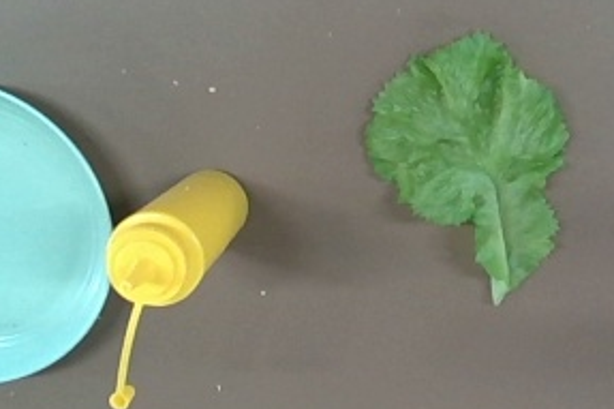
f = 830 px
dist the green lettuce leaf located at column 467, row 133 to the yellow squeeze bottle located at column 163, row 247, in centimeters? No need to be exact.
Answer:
21
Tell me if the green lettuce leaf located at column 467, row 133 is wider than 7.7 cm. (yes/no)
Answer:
yes
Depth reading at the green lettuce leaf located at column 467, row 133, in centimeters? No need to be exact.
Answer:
52
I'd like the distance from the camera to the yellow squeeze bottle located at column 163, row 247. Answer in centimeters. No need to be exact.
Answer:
39
